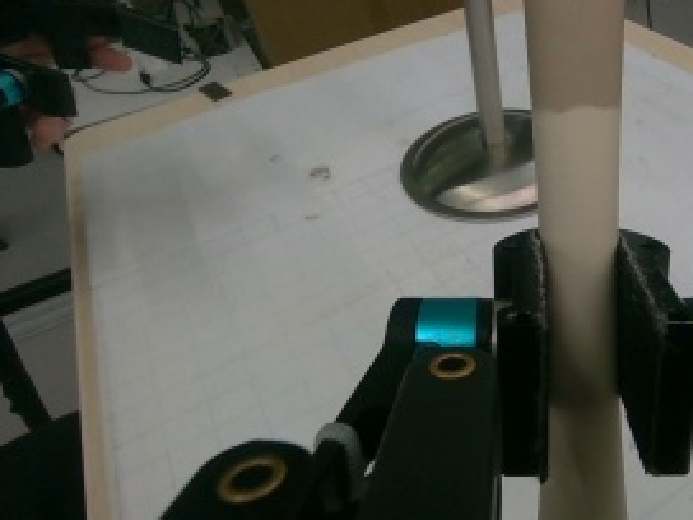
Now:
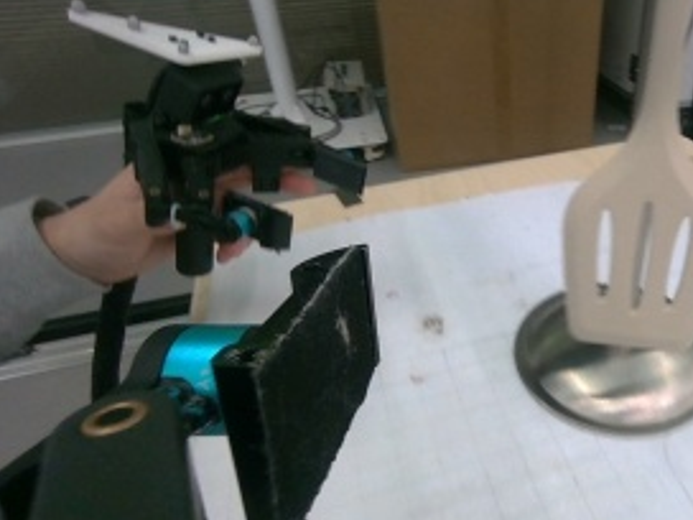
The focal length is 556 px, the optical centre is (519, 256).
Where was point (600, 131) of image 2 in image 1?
hidden
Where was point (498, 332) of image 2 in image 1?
[383, 167]
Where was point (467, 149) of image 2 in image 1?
hidden
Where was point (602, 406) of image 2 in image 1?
[486, 201]
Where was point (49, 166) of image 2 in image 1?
out of view
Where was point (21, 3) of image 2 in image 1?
out of view
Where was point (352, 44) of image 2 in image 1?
out of view
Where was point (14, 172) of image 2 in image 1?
out of view
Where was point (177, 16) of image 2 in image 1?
out of view
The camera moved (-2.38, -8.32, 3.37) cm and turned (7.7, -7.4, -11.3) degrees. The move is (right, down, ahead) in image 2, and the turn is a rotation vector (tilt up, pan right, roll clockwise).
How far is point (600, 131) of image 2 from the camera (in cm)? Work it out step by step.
Same point in image 1: hidden, so can't triangulate
Depth by eye ≈ 232.0 cm
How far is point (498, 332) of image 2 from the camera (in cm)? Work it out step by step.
Same point in image 1: (383, 167)
Lens distortion: small
Corrected for the turn = (383, 167) rotated by (-7.7, 7.4, 11.3) degrees = (470, 226)
Parallax in y = 226 - 332 = -106 px
Pixels from centre = 226 - 256 = -30 px
Depth = (focal length * move down - pixels from centre * move ahead) / parallax = (556 * (-8.32) - (-30) * 3.37) / (-106) = (-4625.92 - (-101.1)) / (-106) = -4524.82 / (-106) = 42.7 cm
